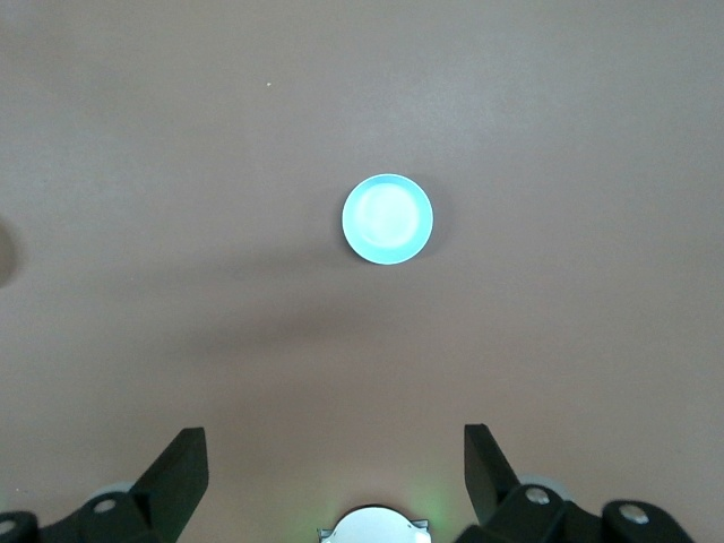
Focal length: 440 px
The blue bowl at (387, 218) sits 62 cm from the camera.
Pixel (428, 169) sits 61 cm from the camera.
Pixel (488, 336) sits 66 cm from the camera.
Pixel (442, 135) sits 60 cm from the camera.
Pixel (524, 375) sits 67 cm from the camera.
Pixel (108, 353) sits 68 cm from the camera.
